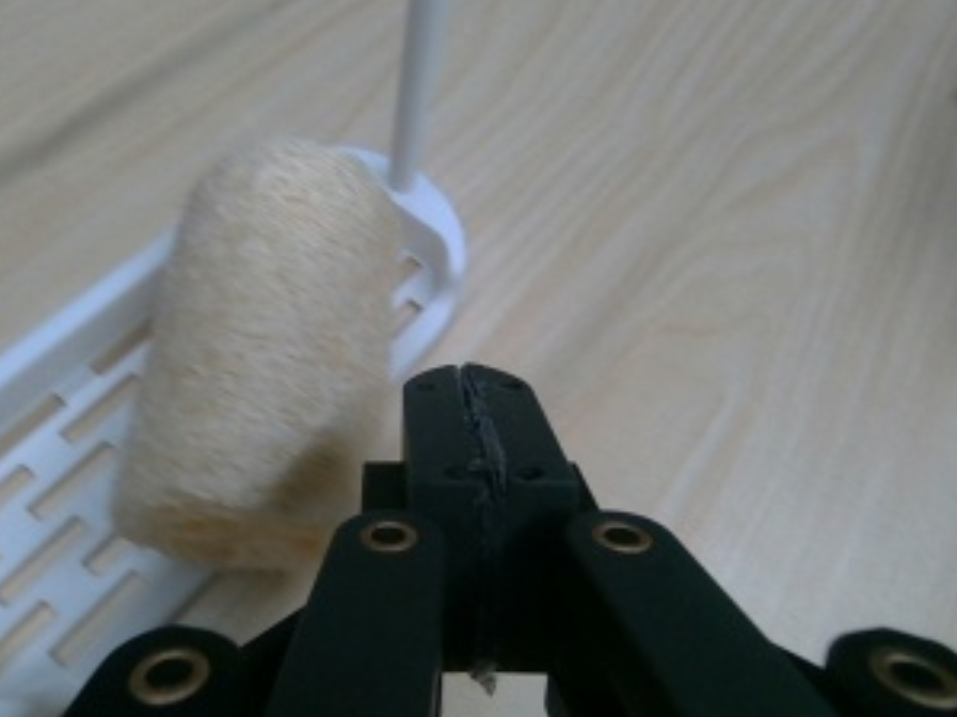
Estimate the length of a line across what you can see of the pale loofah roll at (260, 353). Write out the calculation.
True span ≈ 4.5 cm
Edges: (155, 330), (386, 381)
Apparent span = √((386 - 155)² + (381 - 330)²) = 237 px
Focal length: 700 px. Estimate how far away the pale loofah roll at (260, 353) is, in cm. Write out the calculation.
Distance from the camera = focal length × true span / apparent span = 700 × 4.5 / 237 = 13.3 cm
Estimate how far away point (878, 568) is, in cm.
17.1
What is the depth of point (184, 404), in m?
0.121
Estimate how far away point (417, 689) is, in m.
0.052
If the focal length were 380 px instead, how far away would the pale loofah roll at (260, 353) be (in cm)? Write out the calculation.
Distance from the camera = focal length × true span / apparent span = 380 × 4.5 / 237 = 7.2 cm
